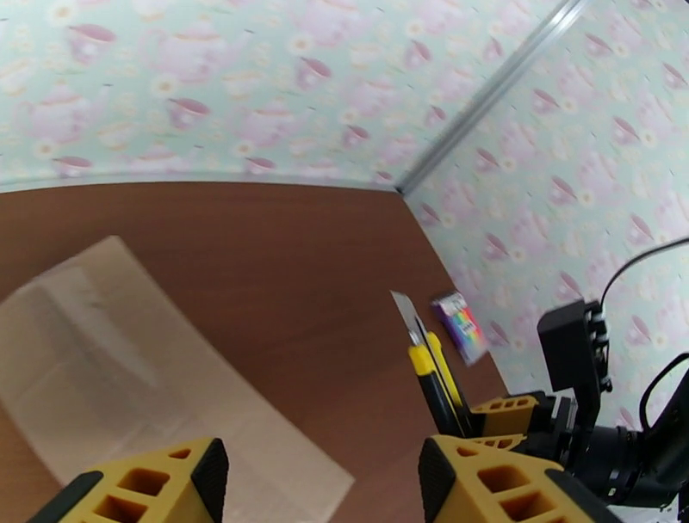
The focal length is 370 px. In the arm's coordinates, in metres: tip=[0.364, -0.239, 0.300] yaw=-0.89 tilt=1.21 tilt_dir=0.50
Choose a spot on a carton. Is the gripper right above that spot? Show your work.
Carton: at (129, 361)
Where the gripper would land: (230, 481)
Gap right in the image ≈ -0.070 m
Gap up in the image ≈ 0.057 m
Image right, in the arm's axes = (cos(yaw), sin(yaw)) = (cos(-0.89), sin(-0.89)) = (0.629, -0.777)
Image up, in the arm's axes = (-sin(yaw), cos(yaw)) = (0.777, 0.629)
Move = gap right × image right + gap up × image up = -0.070 × (0.629, -0.777) + 0.057 × (0.777, 0.629) = (0.000, 0.090) m
Target = tip + move = (0.364, -0.239) + (0.000, 0.090) = (0.364, -0.149) m
Length of the move = √(0.000² + 0.090²) = 0.090 m
Lined up (within 0.02 m)? 0.090 ≥ 0.02, so no
